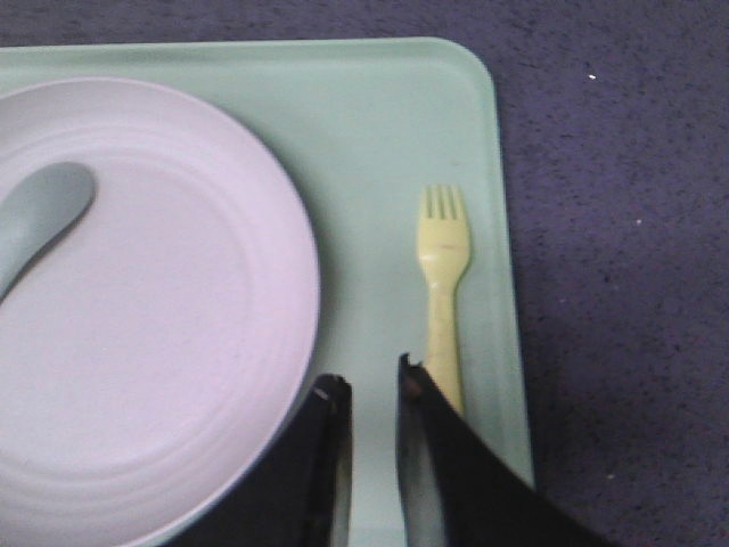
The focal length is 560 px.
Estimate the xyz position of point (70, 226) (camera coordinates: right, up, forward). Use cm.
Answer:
(-14.9, 1.7, 28.9)

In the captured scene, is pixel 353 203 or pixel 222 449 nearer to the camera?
pixel 222 449

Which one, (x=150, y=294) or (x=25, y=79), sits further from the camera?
(x=25, y=79)

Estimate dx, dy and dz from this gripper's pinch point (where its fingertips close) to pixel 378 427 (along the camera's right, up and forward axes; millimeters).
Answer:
(5, -45, 141)

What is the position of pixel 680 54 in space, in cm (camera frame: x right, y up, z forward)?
(17.7, 11.4, 31.3)

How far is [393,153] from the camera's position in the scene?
0.299 m

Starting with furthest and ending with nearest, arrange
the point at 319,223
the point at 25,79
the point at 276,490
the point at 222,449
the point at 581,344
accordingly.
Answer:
the point at 25,79 → the point at 319,223 → the point at 581,344 → the point at 222,449 → the point at 276,490

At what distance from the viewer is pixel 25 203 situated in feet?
0.919

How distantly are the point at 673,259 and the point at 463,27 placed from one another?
6.67 inches

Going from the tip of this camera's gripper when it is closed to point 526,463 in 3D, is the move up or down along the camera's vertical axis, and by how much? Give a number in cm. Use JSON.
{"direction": "down", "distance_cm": 5.6}

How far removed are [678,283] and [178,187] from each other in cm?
25.5

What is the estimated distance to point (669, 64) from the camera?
311 mm

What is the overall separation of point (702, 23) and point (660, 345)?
0.189 meters

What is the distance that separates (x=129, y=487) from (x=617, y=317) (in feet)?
0.777

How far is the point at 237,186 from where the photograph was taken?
29.3 cm

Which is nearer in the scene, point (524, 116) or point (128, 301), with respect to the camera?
point (128, 301)

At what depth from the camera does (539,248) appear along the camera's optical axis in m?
0.282

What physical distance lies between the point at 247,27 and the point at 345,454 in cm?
29.3

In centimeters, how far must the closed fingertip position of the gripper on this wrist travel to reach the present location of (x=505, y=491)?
4.8

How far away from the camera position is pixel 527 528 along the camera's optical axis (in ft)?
0.207

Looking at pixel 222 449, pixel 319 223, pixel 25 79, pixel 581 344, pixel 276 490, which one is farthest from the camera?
pixel 25 79

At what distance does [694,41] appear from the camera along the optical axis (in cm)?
31.4

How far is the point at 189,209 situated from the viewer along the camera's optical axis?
29.2 centimetres

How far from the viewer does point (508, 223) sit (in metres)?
0.286

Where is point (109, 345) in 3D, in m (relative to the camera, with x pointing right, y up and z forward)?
(-0.121, -0.041, 0.272)

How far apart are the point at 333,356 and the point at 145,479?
98 mm

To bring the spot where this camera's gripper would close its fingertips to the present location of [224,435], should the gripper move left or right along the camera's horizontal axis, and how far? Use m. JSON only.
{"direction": "left", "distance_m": 0.064}
